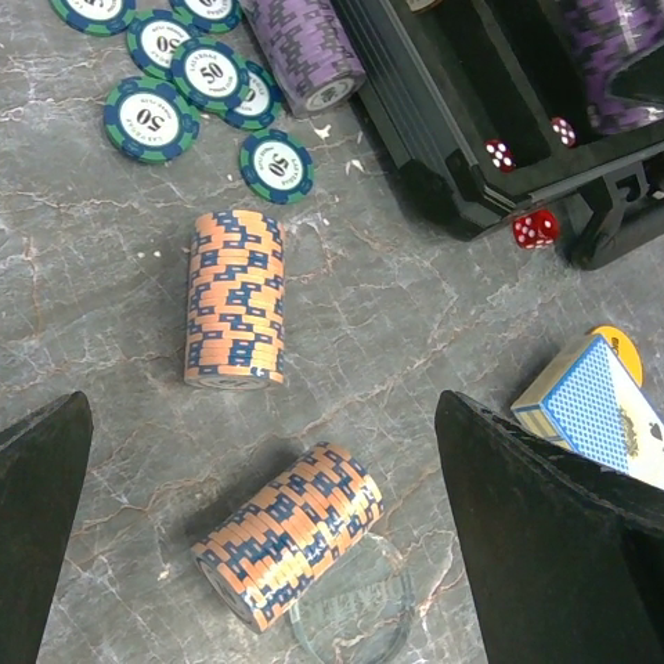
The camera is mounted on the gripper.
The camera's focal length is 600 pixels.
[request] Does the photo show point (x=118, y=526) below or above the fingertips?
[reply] Below
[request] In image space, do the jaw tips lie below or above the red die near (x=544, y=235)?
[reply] Below
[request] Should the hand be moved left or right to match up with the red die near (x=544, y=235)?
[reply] Right
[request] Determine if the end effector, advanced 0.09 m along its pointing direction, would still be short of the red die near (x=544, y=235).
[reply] Yes
